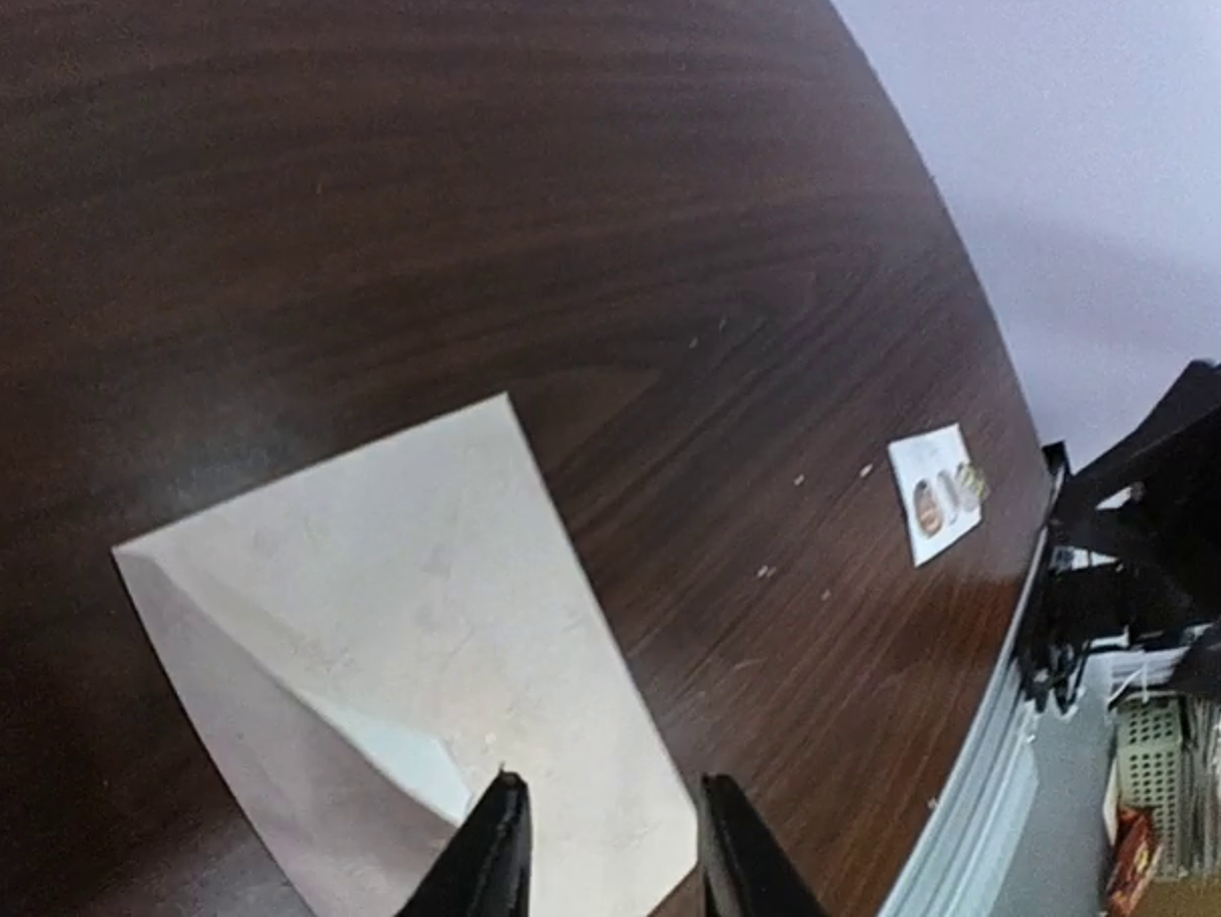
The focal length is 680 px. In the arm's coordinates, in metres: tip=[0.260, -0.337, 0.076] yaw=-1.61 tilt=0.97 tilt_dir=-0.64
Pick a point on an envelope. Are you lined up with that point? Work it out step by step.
Envelope: at (408, 635)
Going straight down, the gripper lands at: (413, 750)
Error right in the image ≈ -0.002 m
Error up in the image ≈ 0.028 m
Image right, in the arm's axes = (cos(yaw), sin(yaw)) = (cos(-1.61), sin(-1.61)) = (-0.039, -0.999)
Image up, in the arm's axes = (-sin(yaw), cos(yaw)) = (0.999, -0.039)
Move = error right × image right + error up × image up = -0.002 × (-0.039, -0.999) + 0.028 × (0.999, -0.039) = (0.028, 0.001) m
New position = tip + move = (0.260, -0.337) + (0.028, 0.001) = (0.288, -0.336) m
Distance to move = √(0.028² + 0.001²) = 0.028 m
Lined up (within 0.02 m)? 0.028 ≥ 0.02, so no
